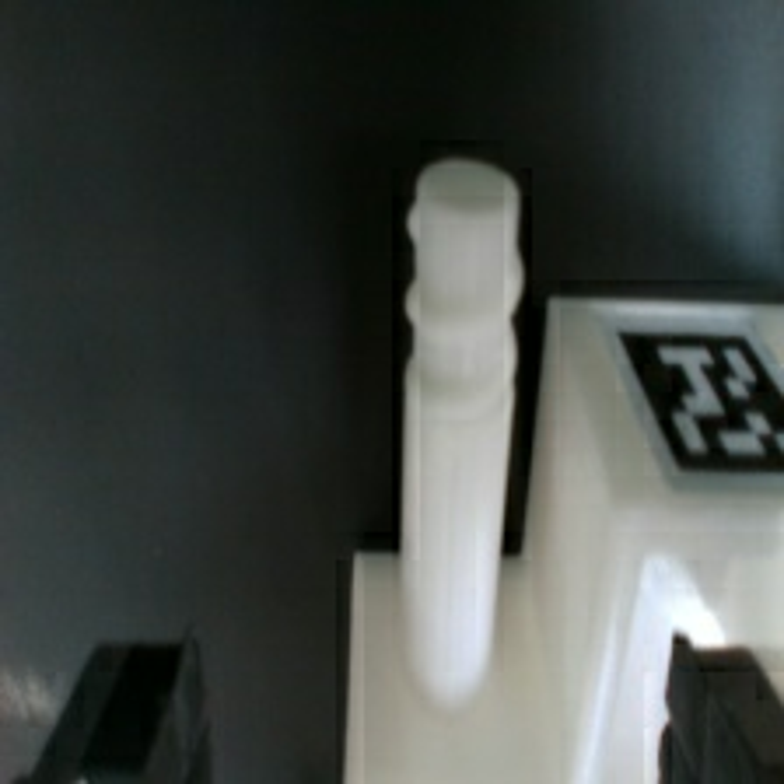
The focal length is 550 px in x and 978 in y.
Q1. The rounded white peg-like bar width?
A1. 1.5 cm

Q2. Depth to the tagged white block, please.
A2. 7.6 cm

